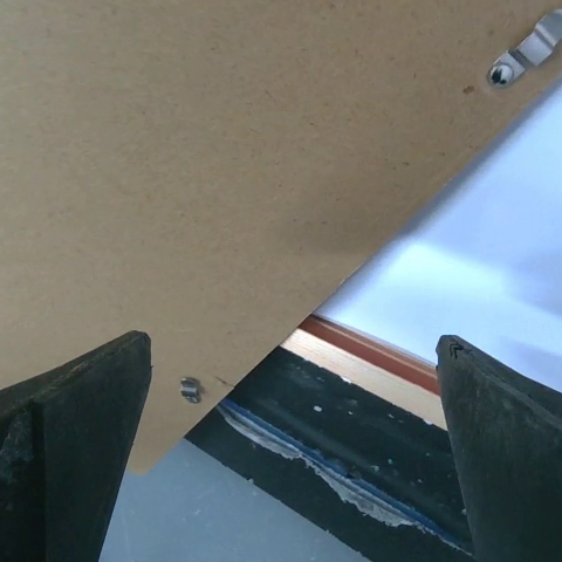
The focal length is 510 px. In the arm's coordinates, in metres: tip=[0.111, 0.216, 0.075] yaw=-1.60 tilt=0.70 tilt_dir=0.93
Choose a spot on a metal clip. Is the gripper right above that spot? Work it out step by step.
Metal clip: pixel (532, 48)
Where the gripper would land: (393, 261)
Gap right in the picture: about 0.039 m
Gap up in the picture: about 0.077 m
Picture right, in the arm's axes = (cos(yaw), sin(yaw)) = (cos(-1.60), sin(-1.60)) = (-0.029, -1.000)
Picture up, in the arm's axes = (-sin(yaw), cos(yaw)) = (1.000, -0.029)
Move = gap right * picture right + gap up * picture up = 0.039 * (-0.029, -1.000) + 0.077 * (1.000, -0.029) = (0.076, -0.041) m
New position = tip + move = (0.111, 0.216) + (0.076, -0.041) = (0.187, 0.175) m
Distance to move = sqrt(0.076^2 + (-0.041)^2) = 0.086 m
Lined up (within 0.02 m)? 0.086 >= 0.02, so no
